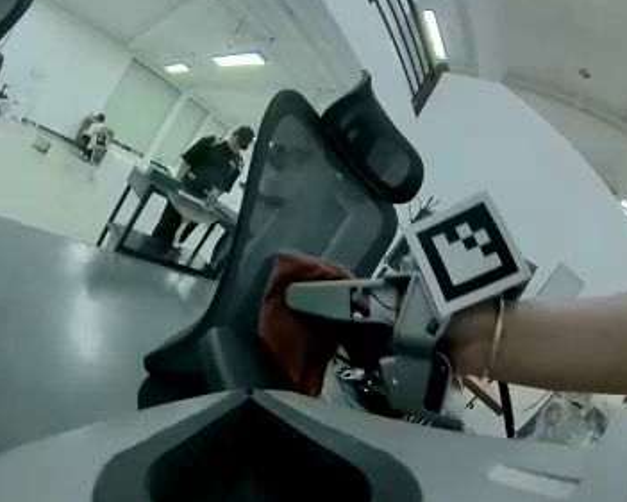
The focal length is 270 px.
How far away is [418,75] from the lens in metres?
3.19

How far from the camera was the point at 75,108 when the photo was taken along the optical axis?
150.21 inches

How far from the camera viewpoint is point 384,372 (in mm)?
202

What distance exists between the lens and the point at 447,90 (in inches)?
126.34

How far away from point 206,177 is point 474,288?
2449 millimetres

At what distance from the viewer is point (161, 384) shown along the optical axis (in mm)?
366

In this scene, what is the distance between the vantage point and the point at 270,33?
8.454 ft

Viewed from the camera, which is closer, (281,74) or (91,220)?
(91,220)

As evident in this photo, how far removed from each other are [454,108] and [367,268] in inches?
133.49

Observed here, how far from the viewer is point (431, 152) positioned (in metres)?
3.05

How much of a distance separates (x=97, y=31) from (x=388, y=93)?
5641mm

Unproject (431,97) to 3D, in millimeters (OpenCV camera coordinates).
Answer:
(1599, -1976, 3283)

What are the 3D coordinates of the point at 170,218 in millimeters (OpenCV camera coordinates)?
(-1247, -299, 2147)

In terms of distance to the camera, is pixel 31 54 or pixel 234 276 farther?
pixel 31 54

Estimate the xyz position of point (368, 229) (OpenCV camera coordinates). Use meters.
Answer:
(0.138, -0.053, 0.681)

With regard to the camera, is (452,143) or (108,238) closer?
(108,238)

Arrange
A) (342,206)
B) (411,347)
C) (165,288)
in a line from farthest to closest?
(165,288), (342,206), (411,347)

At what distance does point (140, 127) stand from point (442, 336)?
6.96m

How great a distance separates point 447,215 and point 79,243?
1.86 m

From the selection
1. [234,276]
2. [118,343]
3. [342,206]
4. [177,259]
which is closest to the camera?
[234,276]

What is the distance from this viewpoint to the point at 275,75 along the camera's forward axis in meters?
3.50

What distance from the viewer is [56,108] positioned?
3.49m

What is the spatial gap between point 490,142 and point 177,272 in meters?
3.42
